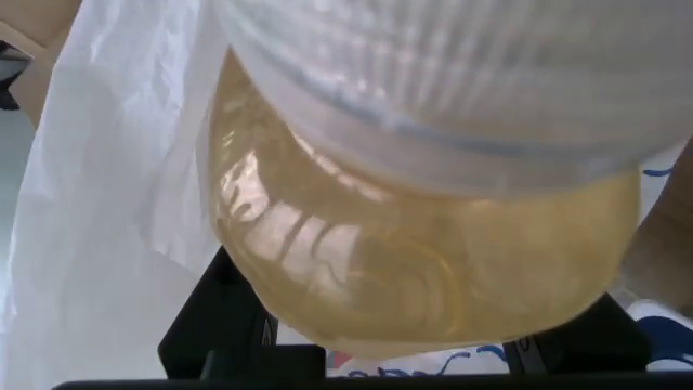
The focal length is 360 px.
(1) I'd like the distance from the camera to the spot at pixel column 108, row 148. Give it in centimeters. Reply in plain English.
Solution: From the viewpoint of this photo, the spot at pixel column 108, row 148 is 14.5 centimeters away.
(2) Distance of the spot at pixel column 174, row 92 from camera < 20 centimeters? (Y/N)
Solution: Y.
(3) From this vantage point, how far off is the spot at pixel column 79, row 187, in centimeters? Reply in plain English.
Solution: The spot at pixel column 79, row 187 appears at a camera distance of 14.1 centimeters.
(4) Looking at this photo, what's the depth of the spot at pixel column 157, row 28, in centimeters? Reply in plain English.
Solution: The distance from the camera to the spot at pixel column 157, row 28 is 13.5 centimeters.
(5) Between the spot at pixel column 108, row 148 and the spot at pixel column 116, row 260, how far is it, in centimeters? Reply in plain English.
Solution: A straight line from the spot at pixel column 116, row 260 to the spot at pixel column 108, row 148 would be 4.6 centimeters long.
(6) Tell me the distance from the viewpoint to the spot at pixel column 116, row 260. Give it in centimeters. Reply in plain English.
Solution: In this image, the depth of the spot at pixel column 116, row 260 is roughly 14.5 centimeters.
